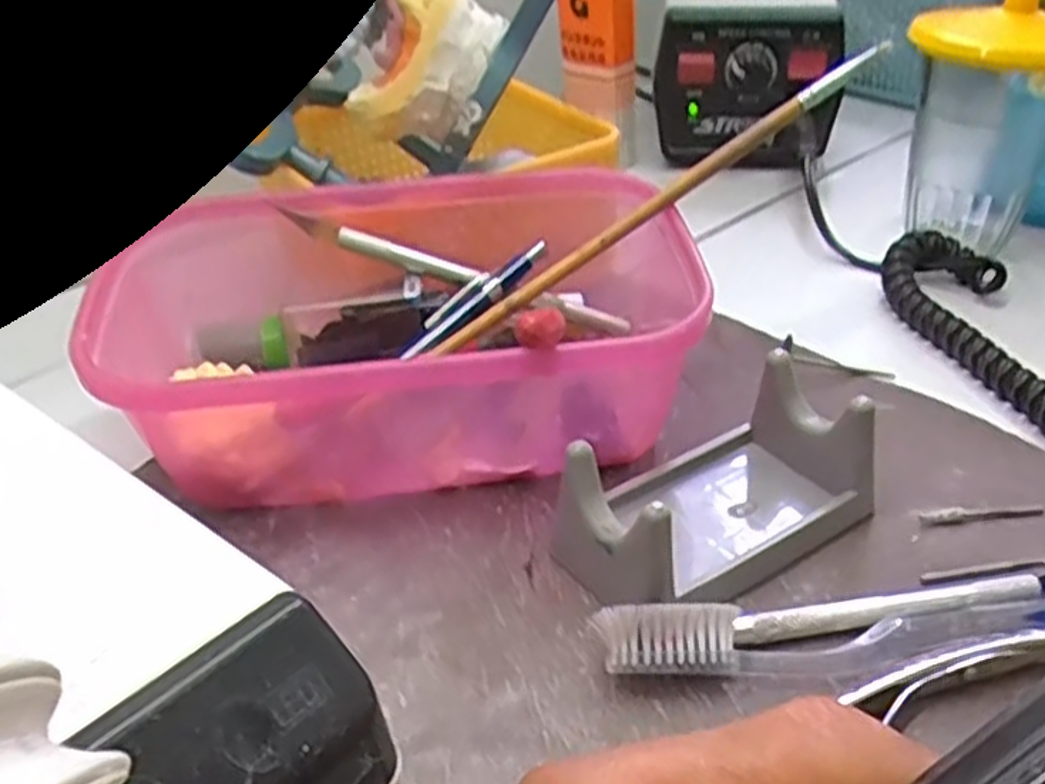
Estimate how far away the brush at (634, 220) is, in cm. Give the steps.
Edges: (434, 356), (890, 44)
True size parallel to the image plane ~ 19.3 cm
Size in pixels = sqrt((890 - 434)**2 + (356 - 44)**2) = 553 px
Focal length ~ 930 px
Depth = focal length * true size / size in pixels = 930 * 19.3 / 553 = 32.5 cm
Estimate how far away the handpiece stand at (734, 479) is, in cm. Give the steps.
Edges: (554, 560), (876, 410)
True size parallel to the image plane ~ 11.0 cm
Size in pixels = sqrt((876 - 554)**2 + (560 - 410)**2) = 355 px
Depth = focal length * true size / size in pixels = 930 * 11.0 / 355 = 28.8 cm
